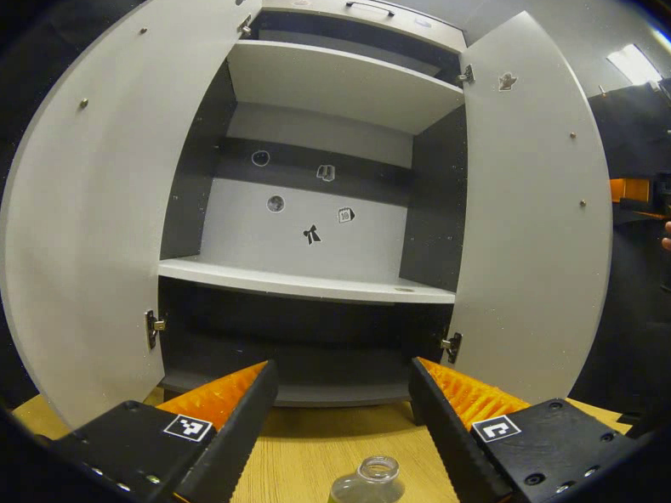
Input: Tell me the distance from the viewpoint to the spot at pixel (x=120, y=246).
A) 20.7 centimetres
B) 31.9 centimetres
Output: A) 20.7 centimetres
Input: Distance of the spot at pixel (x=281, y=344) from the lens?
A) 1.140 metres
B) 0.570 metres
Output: B) 0.570 metres
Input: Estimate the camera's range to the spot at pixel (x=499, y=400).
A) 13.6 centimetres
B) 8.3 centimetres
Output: B) 8.3 centimetres
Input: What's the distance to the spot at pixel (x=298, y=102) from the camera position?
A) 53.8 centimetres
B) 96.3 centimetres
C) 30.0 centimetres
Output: A) 53.8 centimetres
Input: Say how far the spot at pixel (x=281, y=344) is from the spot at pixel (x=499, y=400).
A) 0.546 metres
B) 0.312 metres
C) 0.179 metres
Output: A) 0.546 metres
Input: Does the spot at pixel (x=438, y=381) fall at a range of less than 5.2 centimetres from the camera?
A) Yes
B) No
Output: B) No
